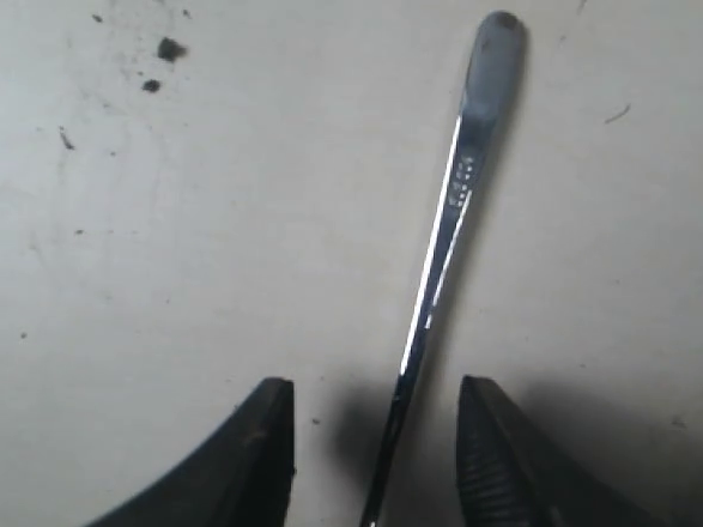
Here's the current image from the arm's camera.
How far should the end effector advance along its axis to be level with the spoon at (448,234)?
Roughly 1.2 inches.
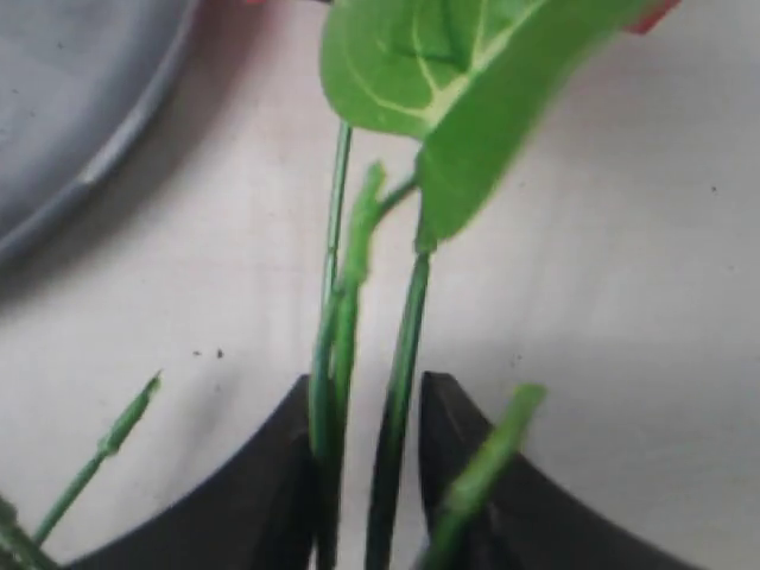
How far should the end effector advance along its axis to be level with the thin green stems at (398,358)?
Roughly 1.5 inches.
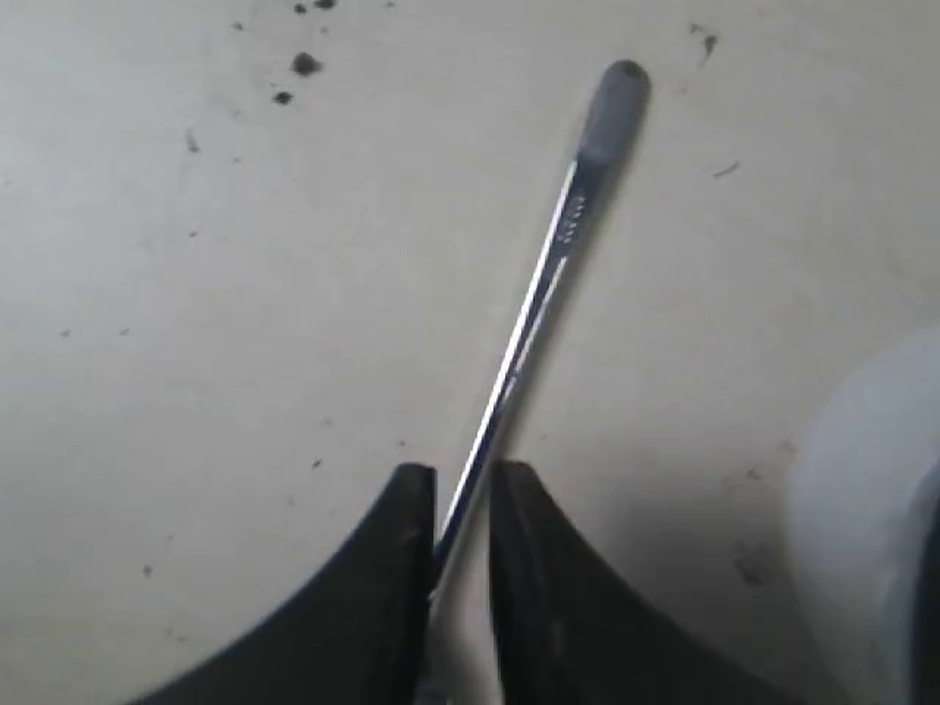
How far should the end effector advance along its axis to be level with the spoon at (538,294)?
Roughly 2.6 inches.
